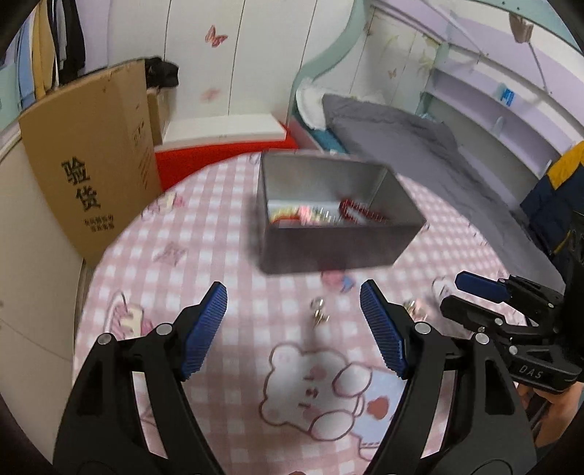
**Question:** hey which is further back, pixel [463, 221] or pixel [234, 102]
Tell me briefly.
**Answer:** Pixel [234, 102].

**Question:** What is the distance between pixel [259, 37] and pixel [110, 207], measured point to point? Tell me briefly.
**Answer:** Estimated: 109.7 cm.

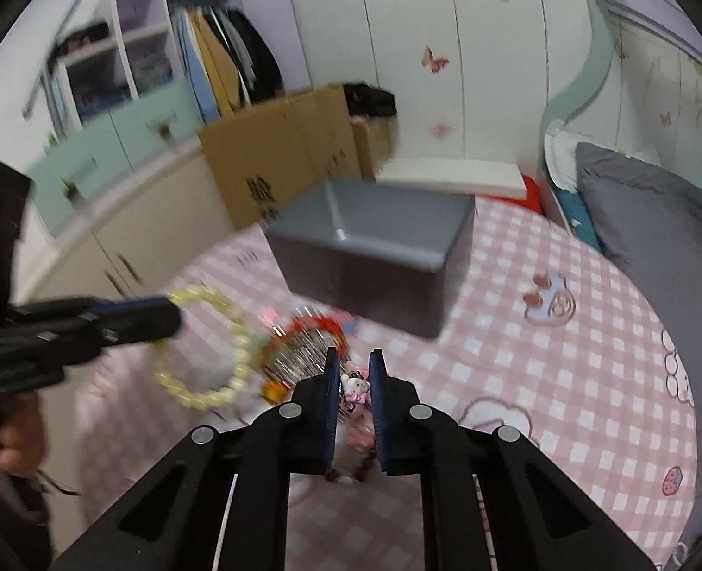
**Question:** hey which is further back, pixel [411, 476] or pixel [217, 277]
Tell me briefly.
**Answer:** Pixel [217, 277].

**Question:** What is the distance between pixel [423, 402] and pixel [268, 66], measured point to point? Tell me briefly.
**Answer:** Estimated: 143.7 cm.

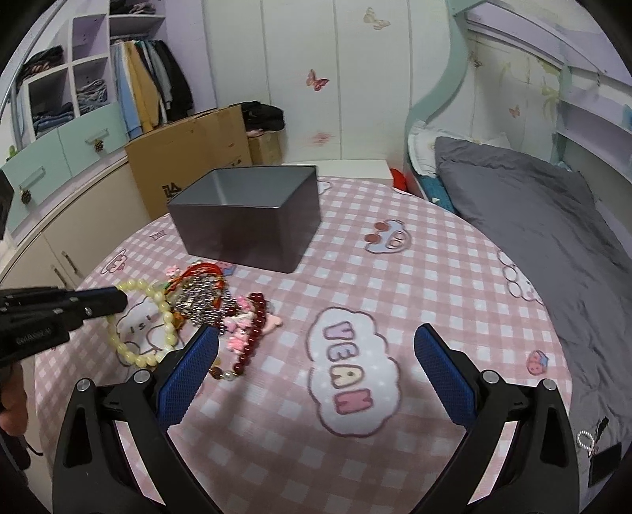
**Question:** hey which is further back, pixel [456, 320] or pixel [456, 400]
Tell me briefly.
**Answer:** Pixel [456, 320].

**Question:** What is the distance between pixel [456, 400] and pixel [369, 115], measured point to point? Tell me briefly.
**Answer:** Estimated: 140.2 cm.

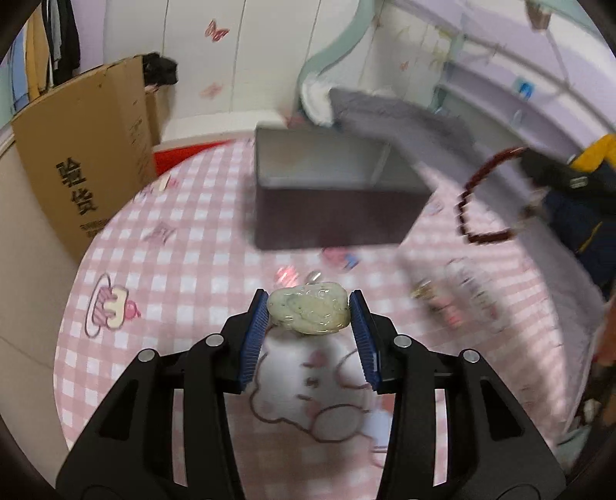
**Question:** hey which is further back, pixel [487, 289] or pixel [294, 100]
Tell me briefly.
**Answer:** Pixel [294, 100].

**Question:** What is the distance between pixel [469, 124] and pixel [497, 152], measured point to point? Tell me briefly.
**Answer:** Estimated: 32.2 cm.

